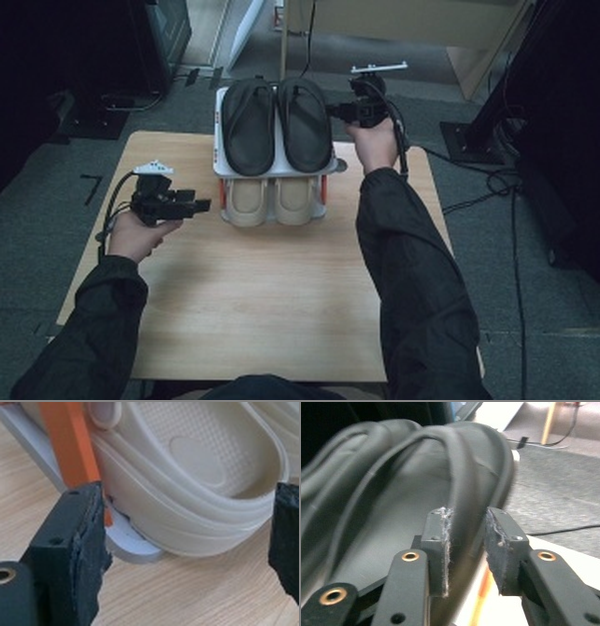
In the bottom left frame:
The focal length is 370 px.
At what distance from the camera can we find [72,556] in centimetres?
7.9

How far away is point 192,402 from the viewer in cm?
23.0

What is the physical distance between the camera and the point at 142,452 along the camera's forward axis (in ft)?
0.600

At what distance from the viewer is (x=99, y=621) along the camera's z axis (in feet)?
0.636

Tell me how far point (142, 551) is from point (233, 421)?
0.094 metres

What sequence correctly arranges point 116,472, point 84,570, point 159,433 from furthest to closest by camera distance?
point 159,433
point 116,472
point 84,570

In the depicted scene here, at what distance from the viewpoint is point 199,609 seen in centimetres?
21.2

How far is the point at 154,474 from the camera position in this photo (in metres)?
0.182

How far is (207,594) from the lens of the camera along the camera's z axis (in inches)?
8.61

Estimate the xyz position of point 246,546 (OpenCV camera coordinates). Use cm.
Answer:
(6.4, 2.1, 24.4)

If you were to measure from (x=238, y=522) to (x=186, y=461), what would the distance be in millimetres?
49

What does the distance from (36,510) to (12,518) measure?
0.047 ft

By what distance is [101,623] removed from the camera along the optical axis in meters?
0.194

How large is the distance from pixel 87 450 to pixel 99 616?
86 millimetres

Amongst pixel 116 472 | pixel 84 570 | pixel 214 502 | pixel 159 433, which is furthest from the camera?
pixel 159 433

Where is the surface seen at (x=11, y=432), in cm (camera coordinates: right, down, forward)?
(-9.0, -5.3, 23.9)

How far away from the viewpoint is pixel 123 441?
0.188m

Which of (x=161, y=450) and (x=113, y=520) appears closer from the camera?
(x=161, y=450)

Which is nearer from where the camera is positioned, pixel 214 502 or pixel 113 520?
pixel 214 502

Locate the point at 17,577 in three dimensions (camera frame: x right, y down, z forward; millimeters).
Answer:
(-26, 12, 73)

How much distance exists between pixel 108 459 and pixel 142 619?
0.088 metres

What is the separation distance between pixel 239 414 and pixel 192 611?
11.7 cm

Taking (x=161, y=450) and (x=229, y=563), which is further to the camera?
(x=229, y=563)
